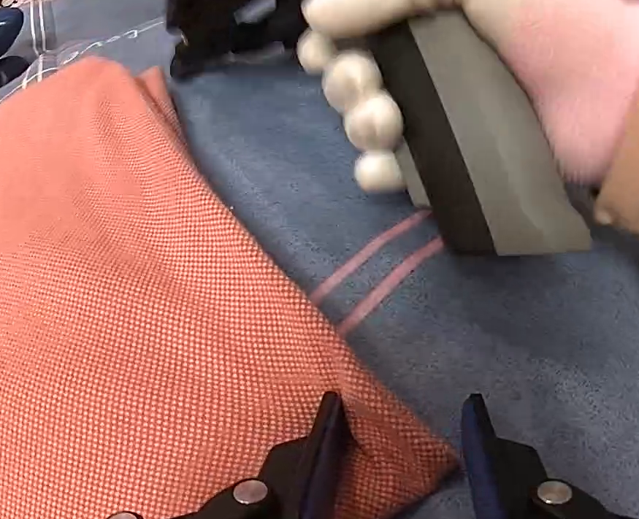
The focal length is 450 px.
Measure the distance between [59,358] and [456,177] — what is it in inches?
4.95

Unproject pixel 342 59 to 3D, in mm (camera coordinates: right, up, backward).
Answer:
(5, 60, -127)

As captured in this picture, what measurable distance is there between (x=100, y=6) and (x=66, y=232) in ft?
1.705

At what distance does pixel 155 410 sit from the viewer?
0.112m

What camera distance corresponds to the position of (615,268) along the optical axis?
14.6cm

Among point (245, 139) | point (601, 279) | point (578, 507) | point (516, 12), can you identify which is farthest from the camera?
point (245, 139)

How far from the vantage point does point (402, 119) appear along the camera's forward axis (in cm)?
12.3

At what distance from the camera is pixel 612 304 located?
13.6 cm

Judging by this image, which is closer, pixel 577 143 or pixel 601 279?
pixel 577 143

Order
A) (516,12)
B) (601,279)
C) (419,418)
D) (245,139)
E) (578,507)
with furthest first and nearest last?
(245,139) > (601,279) > (419,418) > (516,12) > (578,507)

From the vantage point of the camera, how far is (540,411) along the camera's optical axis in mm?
113

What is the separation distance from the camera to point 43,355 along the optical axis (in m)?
0.119

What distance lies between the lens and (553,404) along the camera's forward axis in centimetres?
11.4

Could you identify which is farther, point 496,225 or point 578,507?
point 496,225

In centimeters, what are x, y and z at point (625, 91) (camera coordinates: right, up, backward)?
(7.5, 4.5, -8.9)

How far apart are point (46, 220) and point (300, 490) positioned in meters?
0.138

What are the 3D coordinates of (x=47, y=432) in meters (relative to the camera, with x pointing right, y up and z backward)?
(-0.081, -0.046, -0.105)

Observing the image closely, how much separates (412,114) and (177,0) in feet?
0.373

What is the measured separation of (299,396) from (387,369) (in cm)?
2.8

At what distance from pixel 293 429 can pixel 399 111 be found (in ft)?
0.300

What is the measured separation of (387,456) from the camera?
10.6 cm

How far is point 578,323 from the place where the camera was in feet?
0.431
